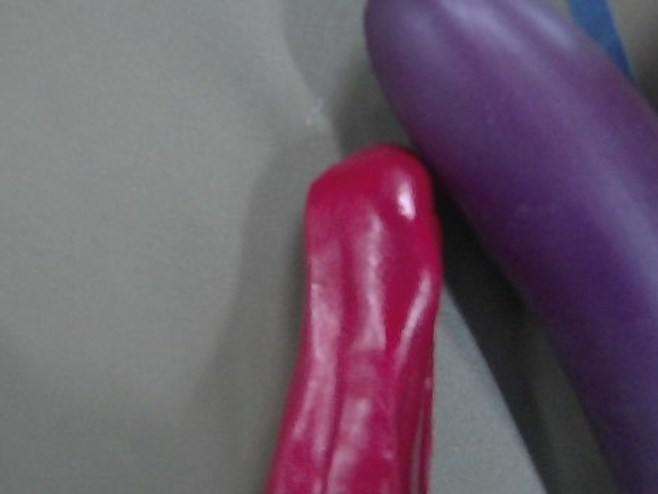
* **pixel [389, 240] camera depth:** 12.4cm.
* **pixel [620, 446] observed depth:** 13.5cm.
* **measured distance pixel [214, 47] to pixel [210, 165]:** 2.5cm.
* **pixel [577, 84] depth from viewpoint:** 11.5cm.
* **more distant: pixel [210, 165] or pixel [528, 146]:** Pixel [210, 165].
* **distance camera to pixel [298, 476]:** 12.7cm.
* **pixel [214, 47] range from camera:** 13.5cm.
